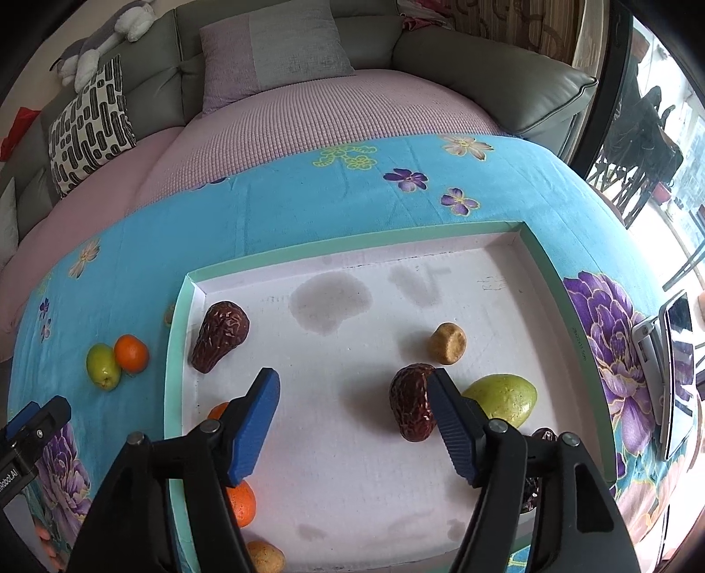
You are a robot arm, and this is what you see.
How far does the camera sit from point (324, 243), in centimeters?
19.6 cm
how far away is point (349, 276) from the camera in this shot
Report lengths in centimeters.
21.3 cm
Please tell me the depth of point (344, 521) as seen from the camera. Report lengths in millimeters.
127 mm
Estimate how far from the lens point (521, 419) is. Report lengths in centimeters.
12.2 cm
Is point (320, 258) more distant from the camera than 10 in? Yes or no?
no
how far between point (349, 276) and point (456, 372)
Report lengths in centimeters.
10.9 cm
